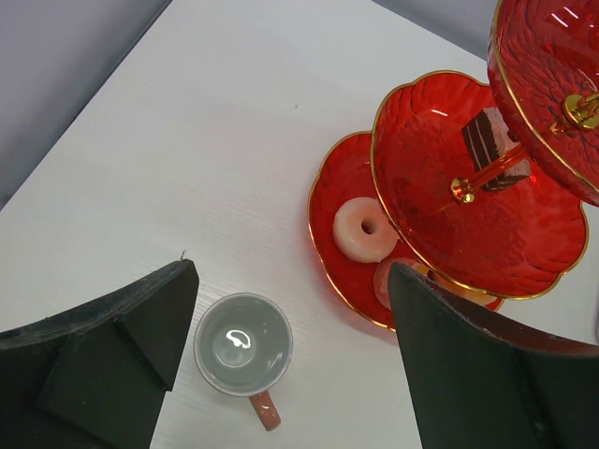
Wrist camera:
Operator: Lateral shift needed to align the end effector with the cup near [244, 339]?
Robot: Approximately 4.2 cm left.
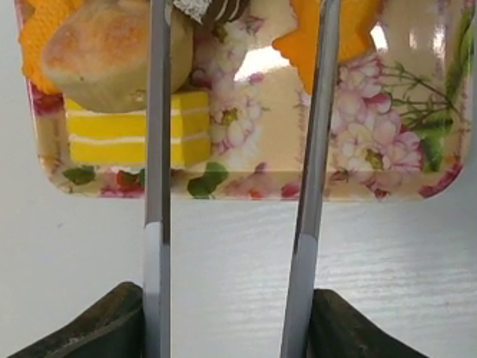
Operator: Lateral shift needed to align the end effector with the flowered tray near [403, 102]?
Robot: Approximately 7.1 cm right.
